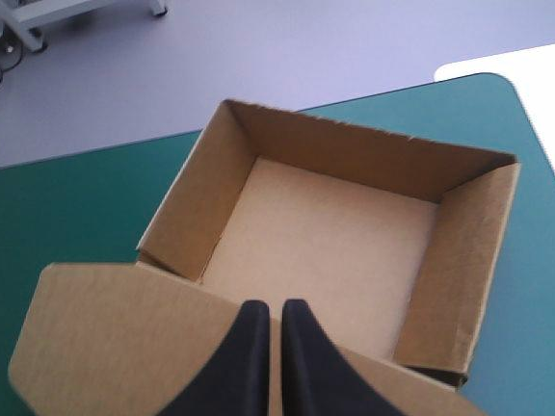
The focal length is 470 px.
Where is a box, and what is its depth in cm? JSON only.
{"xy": [368, 223], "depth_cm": 50.3}
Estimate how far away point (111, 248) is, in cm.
54.9
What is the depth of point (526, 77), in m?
0.631
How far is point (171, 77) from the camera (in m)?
1.182
